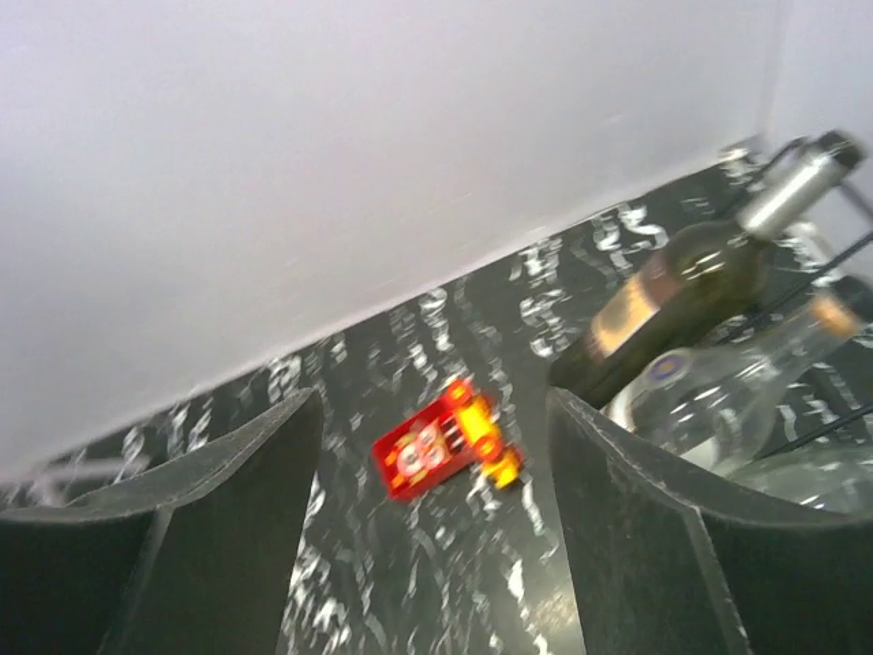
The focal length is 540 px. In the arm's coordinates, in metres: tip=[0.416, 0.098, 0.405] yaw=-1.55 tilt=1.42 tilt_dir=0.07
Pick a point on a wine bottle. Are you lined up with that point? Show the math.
Wine bottle: at (707, 273)
Where the gripper would land, going straight down: (593, 576)
Error right in the image ≈ 0.122 m
Error up in the image ≈ 0.166 m
Image right, in the arm's axes = (cos(yaw), sin(yaw)) = (cos(-1.55), sin(-1.55)) = (0.021, -1.000)
Image up, in the arm's axes = (-sin(yaw), cos(yaw)) = (1.000, 0.021)
Move = error right · image right + error up · image up = 0.122 · (0.021, -1.000) + 0.166 · (1.000, 0.021) = (0.169, -0.119) m
Goal = tip + move = (0.416, 0.098) + (0.169, -0.119) = (0.585, -0.021) m
Length of the move = √(0.169² + (-0.119)²) = 0.207 m
Lined up (within 0.02 m)? 0.207 ≥ 0.02, so no
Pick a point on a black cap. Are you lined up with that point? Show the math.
Black cap: at (835, 142)
Where the gripper would land, going straight down: (593, 576)
Error right in the image ≈ 0.197 m
Error up in the image ≈ 0.197 m
Image right, in the arm's axes = (cos(yaw), sin(yaw)) = (cos(-1.55), sin(-1.55)) = (0.021, -1.000)
Image up, in the arm's axes = (-sin(yaw), cos(yaw)) = (1.000, 0.021)
Move = error right · image right + error up · image up = 0.197 · (0.021, -1.000) + 0.197 · (1.000, 0.021) = (0.201, -0.193) m
Goal = tip + move = (0.416, 0.098) + (0.201, -0.193) = (0.617, -0.095) m
Length of the move = √(0.201² + (-0.193)²) = 0.279 m
Lined up (within 0.02 m)? 0.279 ≥ 0.02, so no
